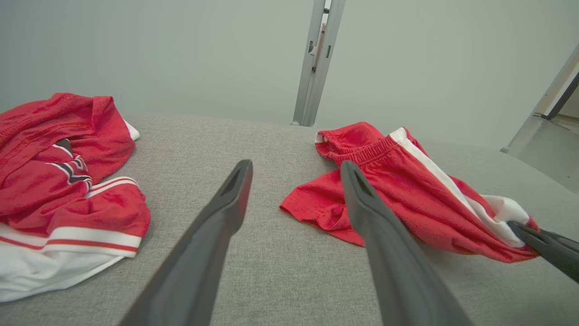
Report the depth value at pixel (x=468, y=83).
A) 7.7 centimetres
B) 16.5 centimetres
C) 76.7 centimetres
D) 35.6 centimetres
C) 76.7 centimetres
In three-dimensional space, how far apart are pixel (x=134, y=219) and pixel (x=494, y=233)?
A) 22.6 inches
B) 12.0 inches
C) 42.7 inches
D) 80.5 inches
B) 12.0 inches
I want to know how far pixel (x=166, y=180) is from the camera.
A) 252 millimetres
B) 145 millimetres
A) 252 millimetres
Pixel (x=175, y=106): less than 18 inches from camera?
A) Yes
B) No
B) No
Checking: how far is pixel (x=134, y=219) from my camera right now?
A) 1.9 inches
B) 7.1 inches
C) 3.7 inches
B) 7.1 inches
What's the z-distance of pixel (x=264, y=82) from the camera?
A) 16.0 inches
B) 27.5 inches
B) 27.5 inches
